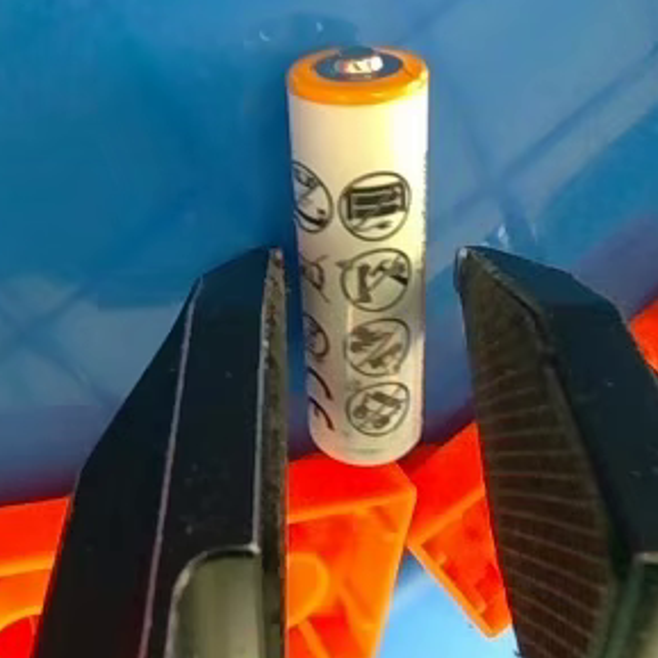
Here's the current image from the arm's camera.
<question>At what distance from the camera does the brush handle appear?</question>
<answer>The camera can't see the brush handle from here.</answer>
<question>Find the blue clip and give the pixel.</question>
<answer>I don't see the blue clip anywhere in the frame.</answer>
